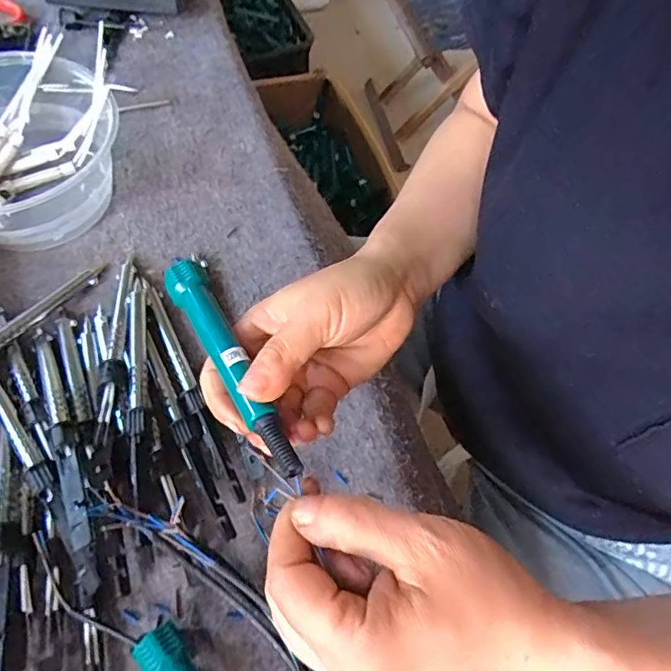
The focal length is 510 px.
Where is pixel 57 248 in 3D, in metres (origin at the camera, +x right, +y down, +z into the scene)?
(-0.225, -0.070, 0.410)

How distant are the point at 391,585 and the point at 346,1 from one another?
1788 mm

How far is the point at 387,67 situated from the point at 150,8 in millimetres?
941

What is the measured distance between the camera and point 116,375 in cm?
33.2

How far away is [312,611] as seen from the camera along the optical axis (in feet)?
0.609

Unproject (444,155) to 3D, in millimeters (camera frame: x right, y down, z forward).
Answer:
(80, -133, 374)

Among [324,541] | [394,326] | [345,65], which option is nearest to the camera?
[324,541]

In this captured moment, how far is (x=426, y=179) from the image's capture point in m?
0.358

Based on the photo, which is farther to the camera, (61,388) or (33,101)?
(33,101)

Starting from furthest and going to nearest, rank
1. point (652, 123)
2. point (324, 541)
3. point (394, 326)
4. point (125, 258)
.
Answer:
point (125, 258) > point (394, 326) > point (652, 123) > point (324, 541)

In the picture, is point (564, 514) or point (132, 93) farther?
point (132, 93)

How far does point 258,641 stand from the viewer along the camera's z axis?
296 mm

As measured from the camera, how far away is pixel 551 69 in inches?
10.81

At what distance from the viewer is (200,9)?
1.889 feet

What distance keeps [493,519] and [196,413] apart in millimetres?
304

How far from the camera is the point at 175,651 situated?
0.270 metres

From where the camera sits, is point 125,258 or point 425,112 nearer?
point 125,258

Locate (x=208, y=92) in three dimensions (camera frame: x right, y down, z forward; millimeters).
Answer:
(-129, -245, 513)

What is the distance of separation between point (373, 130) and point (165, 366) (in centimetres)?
111.1

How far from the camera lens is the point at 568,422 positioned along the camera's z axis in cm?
30.7

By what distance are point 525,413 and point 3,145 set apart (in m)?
0.461

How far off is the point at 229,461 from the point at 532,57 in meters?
0.304

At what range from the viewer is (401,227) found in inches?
12.31
